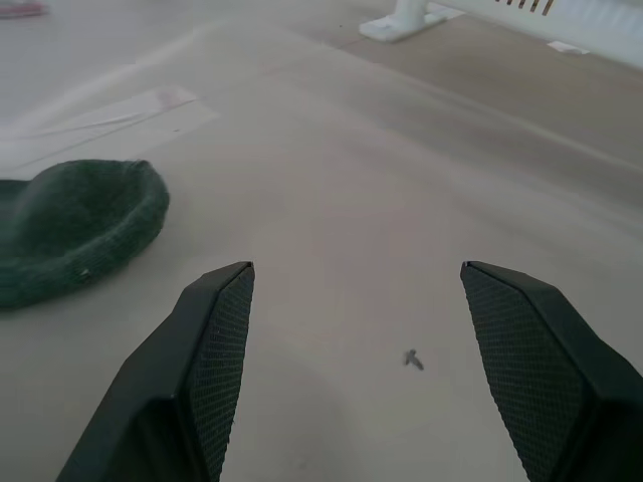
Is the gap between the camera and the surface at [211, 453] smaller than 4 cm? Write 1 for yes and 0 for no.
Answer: 0
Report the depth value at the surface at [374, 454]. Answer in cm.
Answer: In this image, the depth of the surface at [374, 454] is roughly 11.7 cm.
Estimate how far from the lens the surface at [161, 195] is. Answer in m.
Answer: In camera coordinates, the surface at [161, 195] has a depth of 0.169 m.
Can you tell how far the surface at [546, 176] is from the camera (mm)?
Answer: The surface at [546, 176] has a depth from the camera of 245 mm.
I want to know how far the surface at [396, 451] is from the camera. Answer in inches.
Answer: Seen from the camera, the surface at [396, 451] lies at a depth of 4.6 in.
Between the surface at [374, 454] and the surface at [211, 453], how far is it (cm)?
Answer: Between the surface at [211, 453] and the surface at [374, 454], the distance is 6.7 cm.
